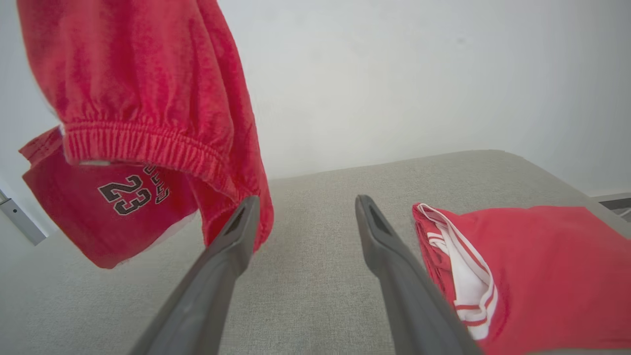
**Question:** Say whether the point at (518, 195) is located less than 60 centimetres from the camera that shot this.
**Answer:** Yes

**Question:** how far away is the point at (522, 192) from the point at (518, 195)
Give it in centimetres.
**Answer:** That's roughly 1.2 centimetres.

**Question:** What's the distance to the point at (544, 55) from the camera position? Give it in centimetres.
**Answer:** That's 51.4 centimetres.

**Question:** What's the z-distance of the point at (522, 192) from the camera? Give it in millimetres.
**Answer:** Depth: 341 millimetres.

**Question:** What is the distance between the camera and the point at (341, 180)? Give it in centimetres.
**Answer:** I'd estimate 45.3 centimetres.

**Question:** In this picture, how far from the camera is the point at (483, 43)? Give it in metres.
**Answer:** 0.512 metres.

